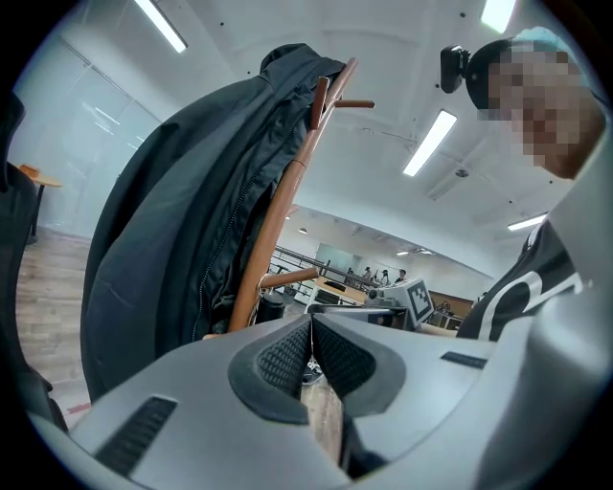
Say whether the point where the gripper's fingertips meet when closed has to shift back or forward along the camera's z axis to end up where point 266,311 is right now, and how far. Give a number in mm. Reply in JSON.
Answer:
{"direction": "forward", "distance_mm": 85}

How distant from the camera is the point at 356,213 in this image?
127.66 inches

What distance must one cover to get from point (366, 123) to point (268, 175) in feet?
10.509

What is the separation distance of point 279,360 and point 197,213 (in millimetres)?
183

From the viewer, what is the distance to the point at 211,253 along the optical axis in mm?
178

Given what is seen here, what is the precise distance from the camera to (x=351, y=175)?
10.714 feet

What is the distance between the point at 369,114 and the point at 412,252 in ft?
13.039

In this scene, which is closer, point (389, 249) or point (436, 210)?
point (436, 210)

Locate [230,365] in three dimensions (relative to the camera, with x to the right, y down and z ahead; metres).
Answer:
(-0.031, 0.048, 0.043)

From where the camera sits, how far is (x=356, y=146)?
272.9 centimetres

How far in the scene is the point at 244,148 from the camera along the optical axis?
190 millimetres

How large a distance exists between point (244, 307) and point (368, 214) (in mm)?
3432

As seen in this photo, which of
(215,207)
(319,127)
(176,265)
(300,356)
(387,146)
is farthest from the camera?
(387,146)

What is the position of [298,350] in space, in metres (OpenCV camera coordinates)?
(-0.006, 0.069, 0.080)

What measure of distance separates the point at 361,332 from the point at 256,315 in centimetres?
18.3

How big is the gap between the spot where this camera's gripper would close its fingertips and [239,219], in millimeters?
147

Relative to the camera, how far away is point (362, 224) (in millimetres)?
3209

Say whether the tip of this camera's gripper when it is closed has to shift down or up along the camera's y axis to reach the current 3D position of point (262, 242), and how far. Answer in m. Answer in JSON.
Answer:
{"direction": "up", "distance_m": 0.055}

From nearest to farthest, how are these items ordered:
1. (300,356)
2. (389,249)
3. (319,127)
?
(300,356) → (319,127) → (389,249)

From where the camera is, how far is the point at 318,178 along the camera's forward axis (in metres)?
3.433

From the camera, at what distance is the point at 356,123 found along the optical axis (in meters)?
2.279

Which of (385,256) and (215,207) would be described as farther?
(385,256)

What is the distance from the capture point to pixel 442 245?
9.219ft

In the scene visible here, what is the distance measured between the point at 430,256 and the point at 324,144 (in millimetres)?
4679

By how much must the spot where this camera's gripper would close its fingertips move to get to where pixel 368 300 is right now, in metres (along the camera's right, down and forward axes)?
(0.103, 0.053, 0.137)

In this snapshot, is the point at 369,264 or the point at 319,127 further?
the point at 369,264

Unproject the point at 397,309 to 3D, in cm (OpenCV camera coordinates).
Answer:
(12.9, 9.5, 17.9)
